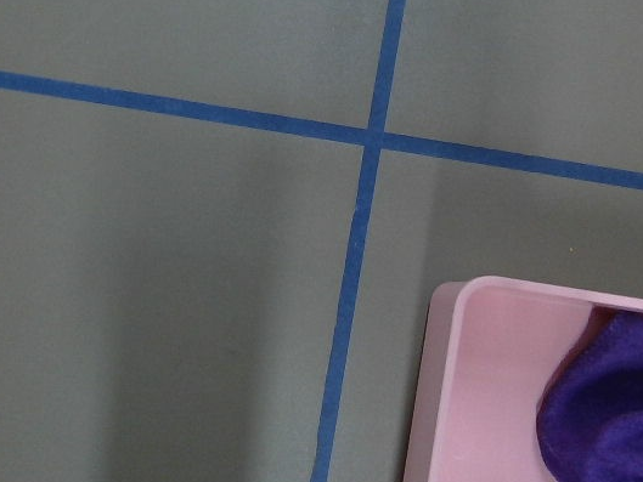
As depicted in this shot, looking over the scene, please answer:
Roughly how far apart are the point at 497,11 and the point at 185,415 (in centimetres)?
30.7

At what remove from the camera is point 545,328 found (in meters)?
0.332

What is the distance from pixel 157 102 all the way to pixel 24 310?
14.7 cm

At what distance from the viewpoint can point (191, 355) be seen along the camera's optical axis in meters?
0.338

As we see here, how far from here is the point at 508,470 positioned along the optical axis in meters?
0.332

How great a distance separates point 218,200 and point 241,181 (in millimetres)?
18

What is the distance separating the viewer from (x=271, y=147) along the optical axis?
1.107 ft

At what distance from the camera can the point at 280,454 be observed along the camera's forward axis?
33.8cm

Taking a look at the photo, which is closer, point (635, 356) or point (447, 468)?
point (635, 356)

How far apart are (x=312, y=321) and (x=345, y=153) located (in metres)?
0.103

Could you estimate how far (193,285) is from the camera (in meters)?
0.338

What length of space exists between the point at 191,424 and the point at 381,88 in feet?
0.759

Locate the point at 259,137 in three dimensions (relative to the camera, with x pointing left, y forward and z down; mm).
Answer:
(37, 337, -62)

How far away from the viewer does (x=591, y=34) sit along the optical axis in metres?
0.334

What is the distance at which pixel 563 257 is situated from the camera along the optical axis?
334 mm

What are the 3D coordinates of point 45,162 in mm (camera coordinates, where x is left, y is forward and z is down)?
(165, 340, -47)

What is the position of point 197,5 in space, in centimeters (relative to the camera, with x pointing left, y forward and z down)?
(7.4, 33.8, -14.1)

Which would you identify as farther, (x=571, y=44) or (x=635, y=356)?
(x=571, y=44)

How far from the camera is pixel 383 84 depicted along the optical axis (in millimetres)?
336

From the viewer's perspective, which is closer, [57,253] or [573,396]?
[573,396]

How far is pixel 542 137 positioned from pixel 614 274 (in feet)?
0.307
